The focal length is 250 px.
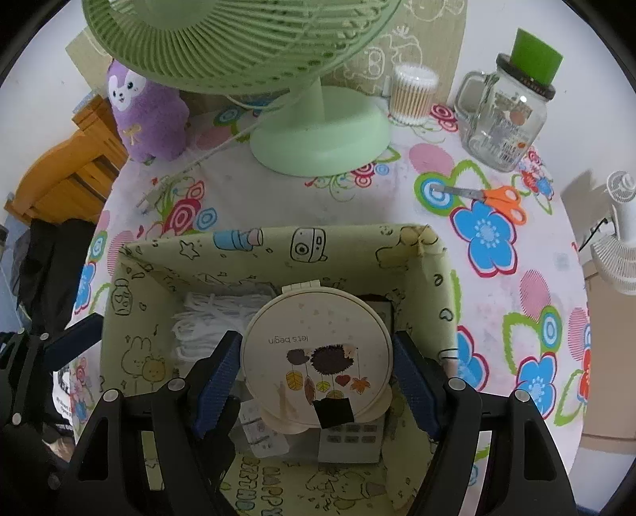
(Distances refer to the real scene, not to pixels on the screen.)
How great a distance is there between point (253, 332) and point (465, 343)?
173mm

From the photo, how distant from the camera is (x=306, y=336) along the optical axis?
112mm

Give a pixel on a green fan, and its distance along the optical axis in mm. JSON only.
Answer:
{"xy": [322, 135], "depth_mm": 237}

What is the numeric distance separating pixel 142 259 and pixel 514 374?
12.49 inches

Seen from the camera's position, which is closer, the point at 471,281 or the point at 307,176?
the point at 471,281

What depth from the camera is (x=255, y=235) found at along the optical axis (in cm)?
11.3

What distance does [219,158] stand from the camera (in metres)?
0.27

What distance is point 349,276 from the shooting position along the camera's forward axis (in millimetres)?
137

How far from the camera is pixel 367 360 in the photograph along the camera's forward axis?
0.359 ft

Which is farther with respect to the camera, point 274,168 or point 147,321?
point 274,168

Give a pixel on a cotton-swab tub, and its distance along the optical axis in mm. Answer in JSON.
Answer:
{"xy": [413, 95], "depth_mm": 218}

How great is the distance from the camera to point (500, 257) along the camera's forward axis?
194mm

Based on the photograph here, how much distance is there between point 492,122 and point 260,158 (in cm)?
27.1

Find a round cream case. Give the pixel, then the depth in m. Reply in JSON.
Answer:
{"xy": [315, 359], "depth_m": 0.109}

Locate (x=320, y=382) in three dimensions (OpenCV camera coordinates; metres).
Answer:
(0.002, 0.052, 0.107)

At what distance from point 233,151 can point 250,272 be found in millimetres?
215

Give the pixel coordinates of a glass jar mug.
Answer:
(505, 118)

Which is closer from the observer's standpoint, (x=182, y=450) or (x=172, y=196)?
(x=182, y=450)

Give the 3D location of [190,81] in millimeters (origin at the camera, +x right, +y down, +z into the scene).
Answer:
(-87, -133, 114)

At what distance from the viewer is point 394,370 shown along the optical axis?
10.5 cm

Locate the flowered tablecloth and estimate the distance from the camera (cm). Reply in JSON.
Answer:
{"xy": [278, 198], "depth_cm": 24.0}

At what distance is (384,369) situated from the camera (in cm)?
10.9

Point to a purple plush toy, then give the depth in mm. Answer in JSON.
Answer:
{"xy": [147, 115], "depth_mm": 215}
